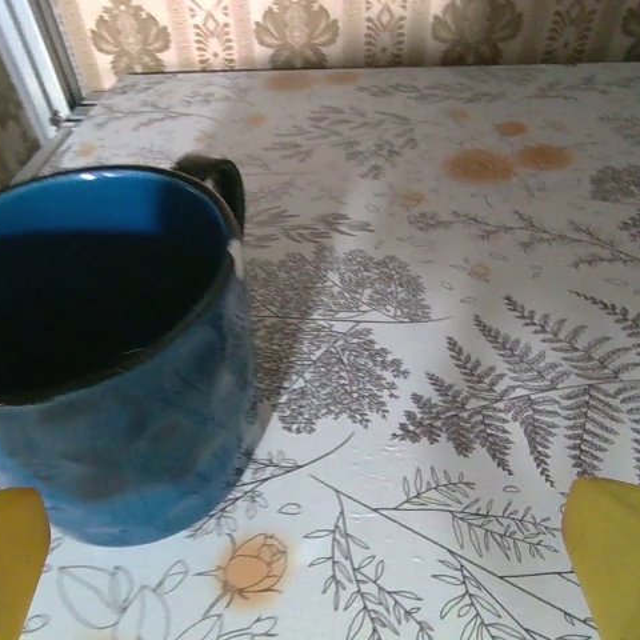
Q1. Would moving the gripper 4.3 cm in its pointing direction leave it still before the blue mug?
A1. yes

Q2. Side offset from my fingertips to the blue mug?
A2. left 8.0 cm

